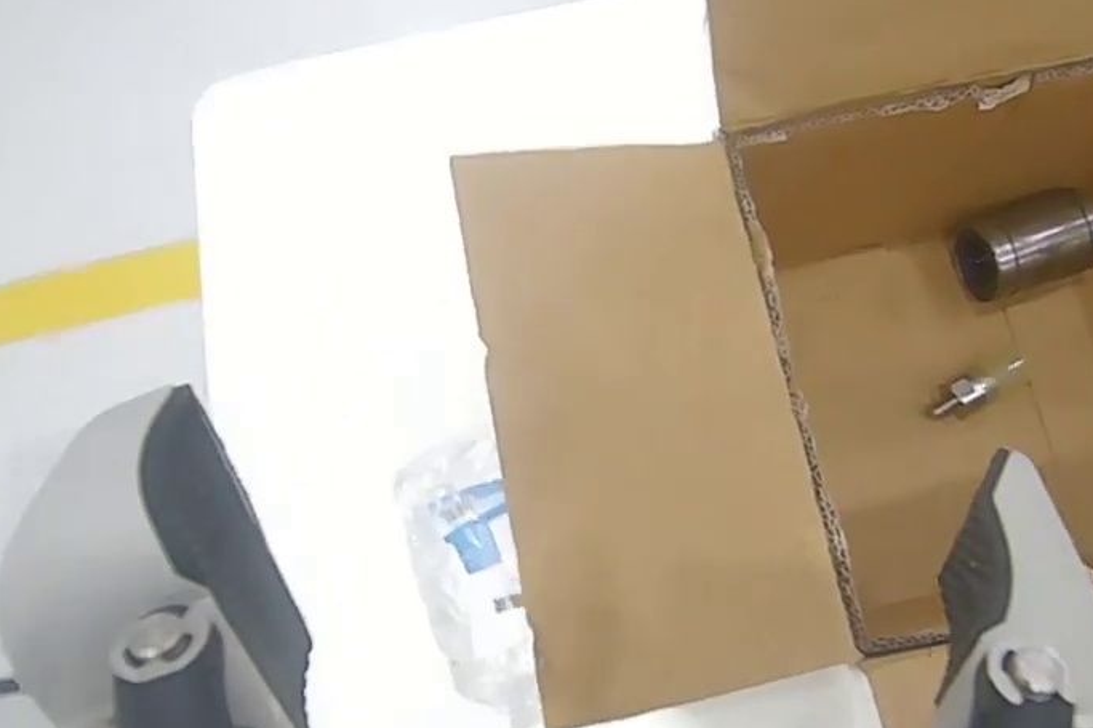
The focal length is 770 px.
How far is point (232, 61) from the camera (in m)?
1.267
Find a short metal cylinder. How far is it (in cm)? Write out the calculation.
Position in the image: (1048, 236)
Edges: (1017, 202), (1044, 283)
Apparent size = sqrt((1044 - 1017)^2 + (283 - 202)^2) = 85 px
True size: about 5.0 cm
Depth = focal length * true size / apparent size = 770 * 5.0 / 85 = 45.3 cm
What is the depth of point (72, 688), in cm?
8.5
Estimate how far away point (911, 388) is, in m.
0.474
